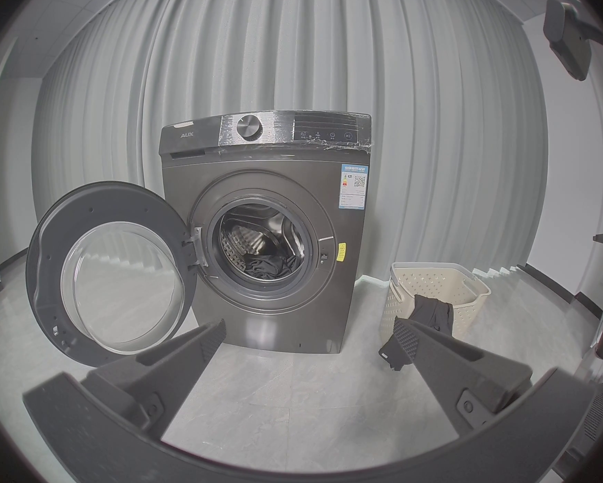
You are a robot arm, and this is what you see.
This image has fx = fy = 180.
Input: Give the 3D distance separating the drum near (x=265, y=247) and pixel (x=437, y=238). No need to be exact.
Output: 111 cm
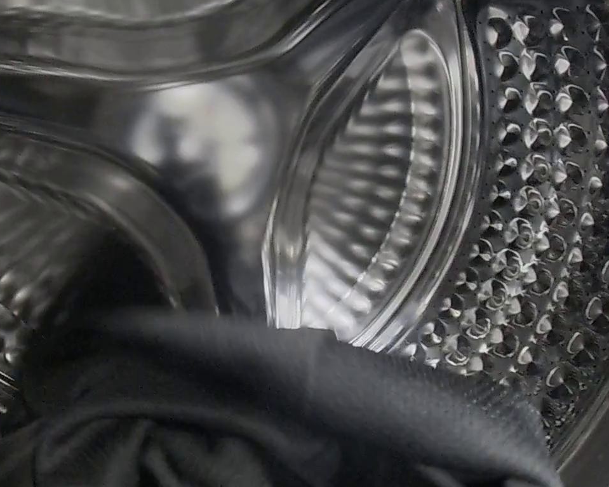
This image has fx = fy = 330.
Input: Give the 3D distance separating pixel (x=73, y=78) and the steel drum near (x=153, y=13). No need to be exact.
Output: 6 cm
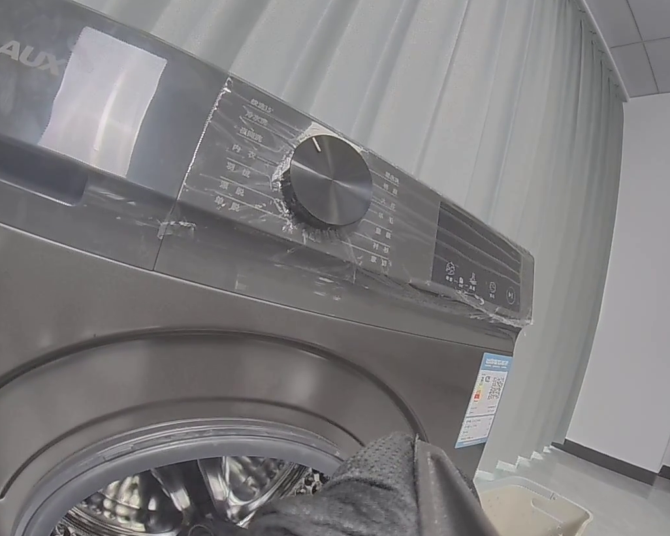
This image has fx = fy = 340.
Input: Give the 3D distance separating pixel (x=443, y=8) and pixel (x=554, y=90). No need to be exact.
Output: 83 cm
